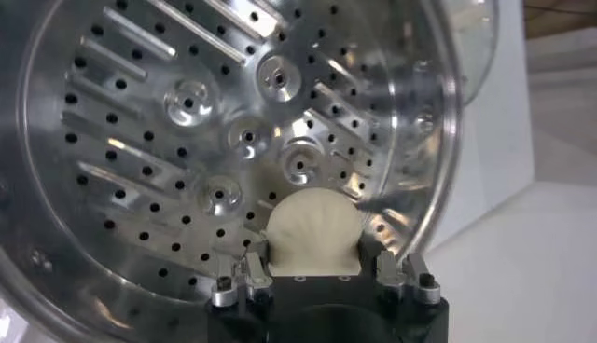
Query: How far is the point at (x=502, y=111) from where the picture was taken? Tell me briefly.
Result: Roughly 22.7 inches from the viewpoint.
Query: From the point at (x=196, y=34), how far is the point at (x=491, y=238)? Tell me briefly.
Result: ~23.0 inches
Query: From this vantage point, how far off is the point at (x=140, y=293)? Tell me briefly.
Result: About 8.7 inches from the camera.
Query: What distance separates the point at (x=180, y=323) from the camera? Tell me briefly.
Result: Estimated at 8.8 inches.
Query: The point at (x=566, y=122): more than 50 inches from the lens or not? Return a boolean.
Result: False
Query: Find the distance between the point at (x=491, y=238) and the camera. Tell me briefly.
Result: Depth: 22.0 inches.
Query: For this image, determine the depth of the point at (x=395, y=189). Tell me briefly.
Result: Roughly 11.0 inches from the viewpoint.
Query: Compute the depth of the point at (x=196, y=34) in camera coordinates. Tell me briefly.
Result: Maybe 8.4 inches.
